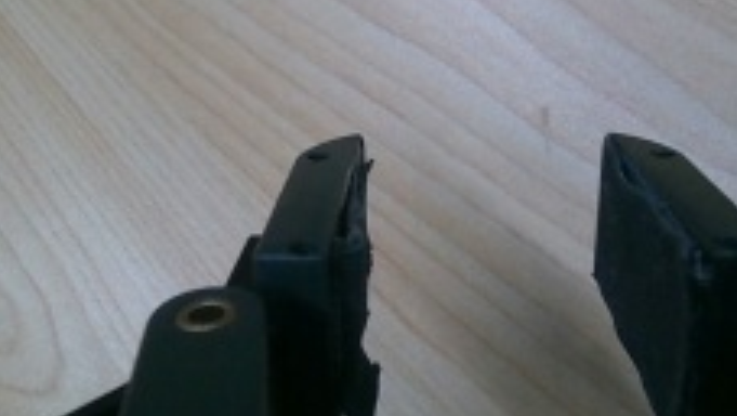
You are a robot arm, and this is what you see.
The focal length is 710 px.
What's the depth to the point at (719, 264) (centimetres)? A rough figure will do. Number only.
7
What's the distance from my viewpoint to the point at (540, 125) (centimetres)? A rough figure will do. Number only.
14
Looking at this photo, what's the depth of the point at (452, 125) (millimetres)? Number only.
143
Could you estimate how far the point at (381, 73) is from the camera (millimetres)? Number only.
151
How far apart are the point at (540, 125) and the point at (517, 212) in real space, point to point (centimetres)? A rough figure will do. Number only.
2
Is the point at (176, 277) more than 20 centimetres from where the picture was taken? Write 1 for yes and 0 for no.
0
